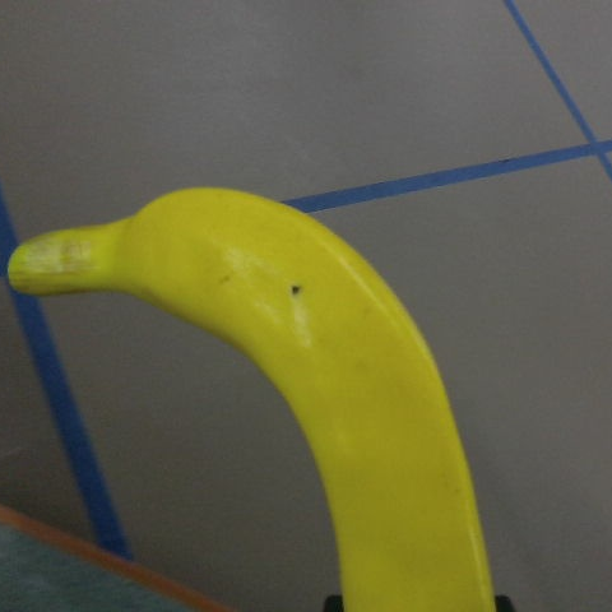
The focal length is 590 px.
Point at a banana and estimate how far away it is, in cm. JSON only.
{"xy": [244, 267], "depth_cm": 13.6}
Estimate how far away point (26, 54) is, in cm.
31.2
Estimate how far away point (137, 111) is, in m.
0.32
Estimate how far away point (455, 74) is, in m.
0.40
